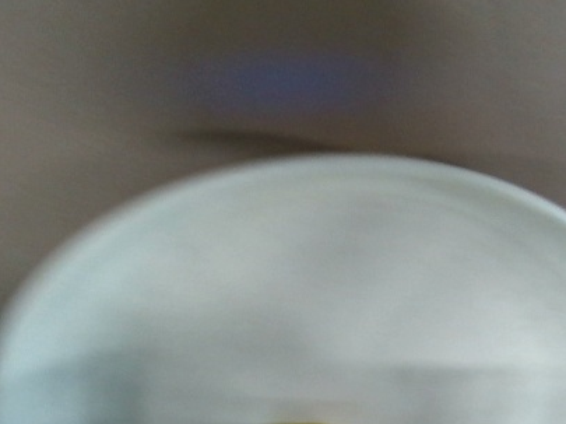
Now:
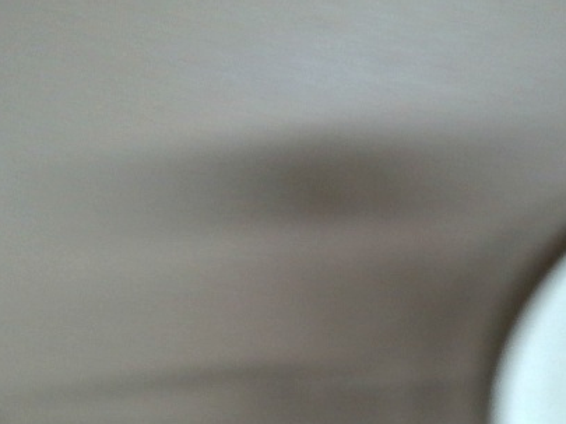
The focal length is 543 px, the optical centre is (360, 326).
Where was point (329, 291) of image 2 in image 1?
out of view
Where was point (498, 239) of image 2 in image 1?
[22, 208]
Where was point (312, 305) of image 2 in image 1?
out of view
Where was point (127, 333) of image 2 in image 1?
out of view
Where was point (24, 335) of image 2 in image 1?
out of view
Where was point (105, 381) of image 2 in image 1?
out of view
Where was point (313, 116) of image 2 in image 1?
out of view
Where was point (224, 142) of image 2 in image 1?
out of view
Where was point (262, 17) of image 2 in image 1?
out of view
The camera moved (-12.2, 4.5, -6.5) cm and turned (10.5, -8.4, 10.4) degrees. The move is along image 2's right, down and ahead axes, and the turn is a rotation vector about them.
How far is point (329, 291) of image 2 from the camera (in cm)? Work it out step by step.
Same point in image 1: out of view, so can't triangulate
Estimated depth ≈ 22.4 cm
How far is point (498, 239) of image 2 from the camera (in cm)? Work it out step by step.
Same point in image 1: (22, 208)
Lens distortion: small
Without the rotation = (22, 208) rotated by (-10.5, 8.4, -10.4) degrees = (122, 364)
Disparity in x = 122 - 498 = -376 px
Pixels from centre = 122 - 360 = -238 px
Depth = (focal length · move right - pixels from centre · move ahead) / disparity = (543 · (-12.2) - (-238) · (-6.5)) / (-376) = (-6624.6 - 1547) / (-376) = -8171.6 / (-376) = 21.7 cm
